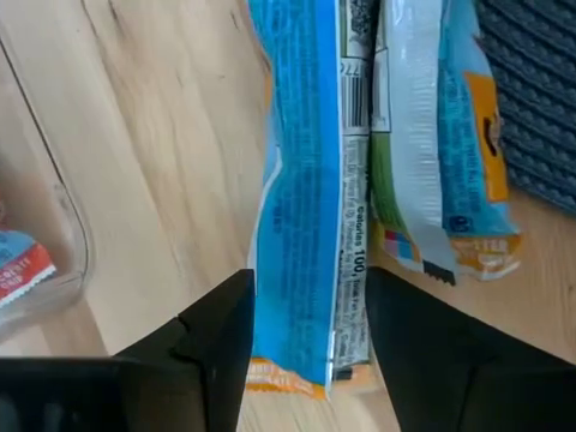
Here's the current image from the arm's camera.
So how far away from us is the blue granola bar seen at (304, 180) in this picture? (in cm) 10.2
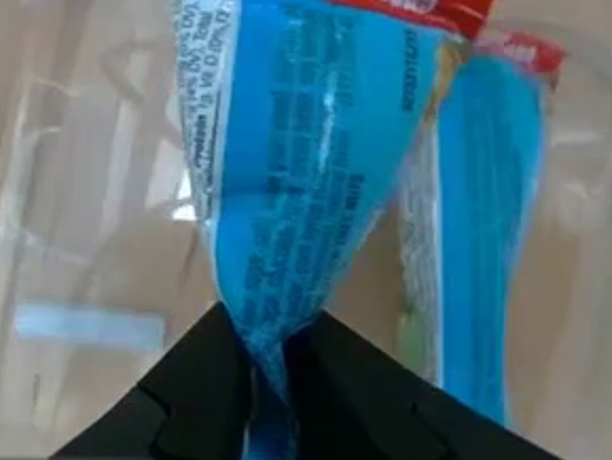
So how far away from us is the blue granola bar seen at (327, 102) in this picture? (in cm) 8.4
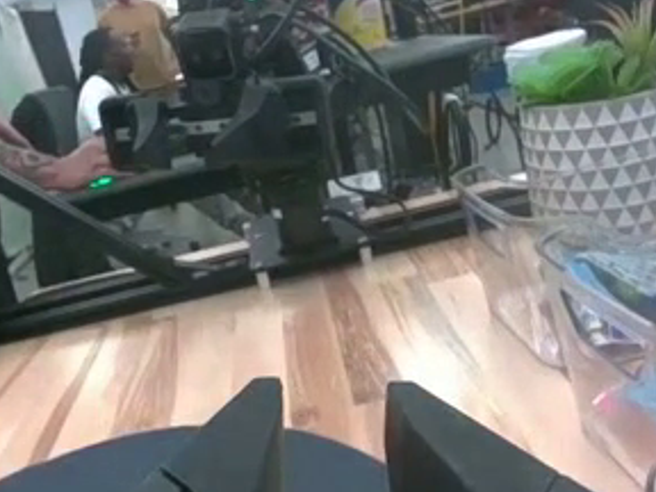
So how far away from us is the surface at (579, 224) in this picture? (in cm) 63.6
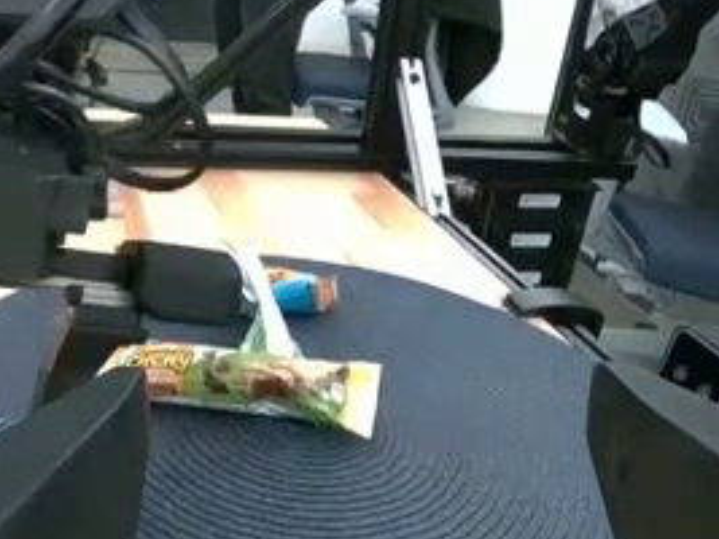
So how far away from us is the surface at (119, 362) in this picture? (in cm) 41.1
